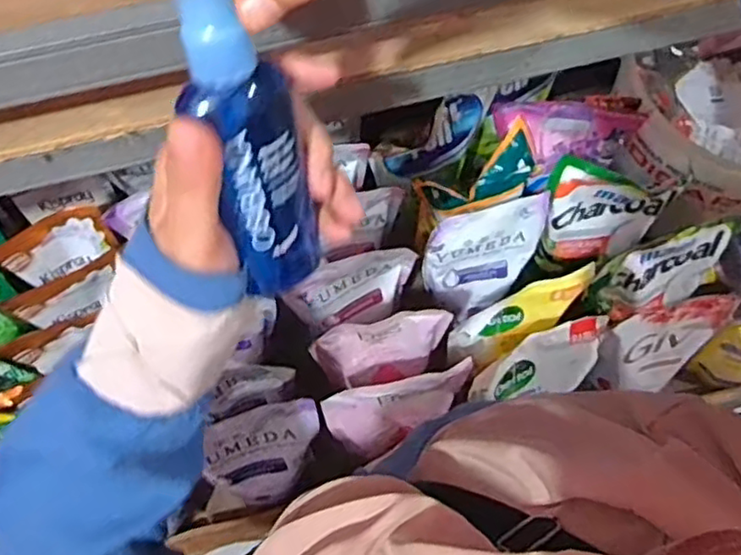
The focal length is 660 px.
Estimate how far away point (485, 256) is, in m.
0.648
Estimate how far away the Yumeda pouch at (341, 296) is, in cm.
66.0
